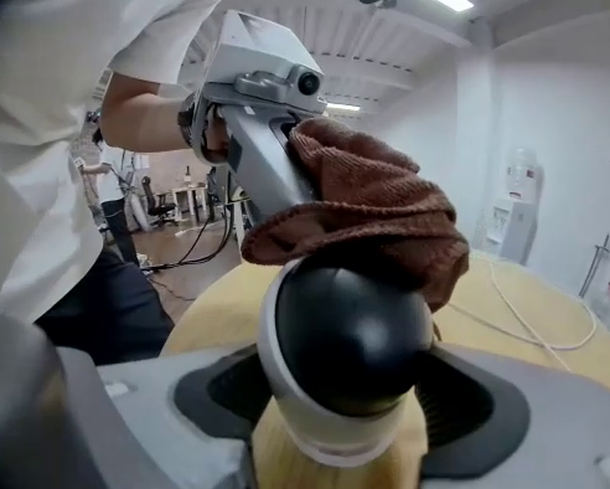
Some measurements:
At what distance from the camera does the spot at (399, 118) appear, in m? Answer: 3.302
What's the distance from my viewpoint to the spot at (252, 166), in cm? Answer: 9.6
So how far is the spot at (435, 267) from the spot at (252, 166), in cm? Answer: 9.7
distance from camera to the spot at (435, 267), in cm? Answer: 5.6
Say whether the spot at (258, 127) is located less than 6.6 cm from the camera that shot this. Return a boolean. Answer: False
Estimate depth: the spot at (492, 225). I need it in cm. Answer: 120.9
